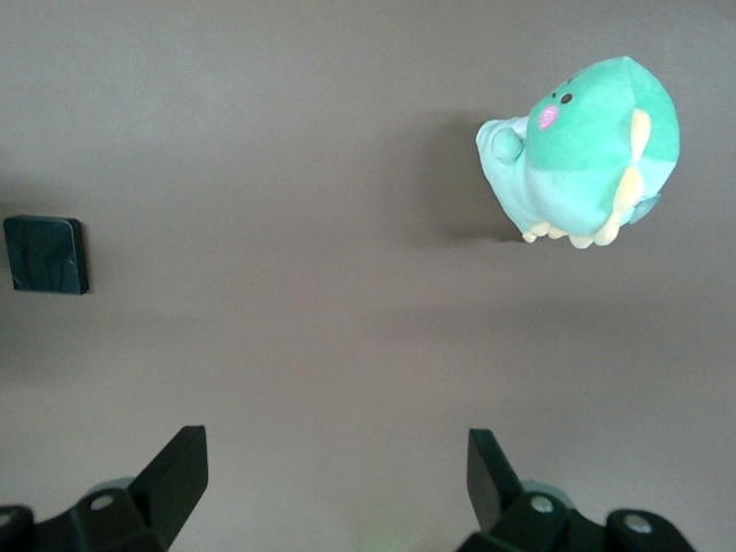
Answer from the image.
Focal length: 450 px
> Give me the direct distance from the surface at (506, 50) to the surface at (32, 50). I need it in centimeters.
Approximately 46.8 centimeters.
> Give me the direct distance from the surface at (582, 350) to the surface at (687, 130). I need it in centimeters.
Approximately 26.8 centimeters.
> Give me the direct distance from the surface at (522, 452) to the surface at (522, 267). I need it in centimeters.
Approximately 25.2 centimeters.
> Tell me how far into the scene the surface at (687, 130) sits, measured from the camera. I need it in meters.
Its depth is about 0.472 meters.
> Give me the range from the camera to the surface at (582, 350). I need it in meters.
Somewhere near 0.541 meters.
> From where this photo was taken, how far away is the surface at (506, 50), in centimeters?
I'd say 44.4 centimeters.
